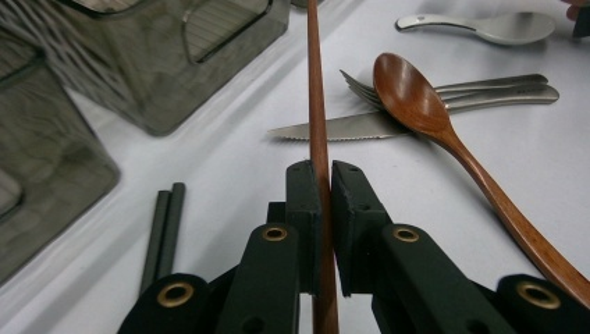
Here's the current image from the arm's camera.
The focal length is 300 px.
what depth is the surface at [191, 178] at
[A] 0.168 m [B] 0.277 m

A

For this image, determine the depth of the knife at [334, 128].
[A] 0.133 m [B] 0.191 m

B

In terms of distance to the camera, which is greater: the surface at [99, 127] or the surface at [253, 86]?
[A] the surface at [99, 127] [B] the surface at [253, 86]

B

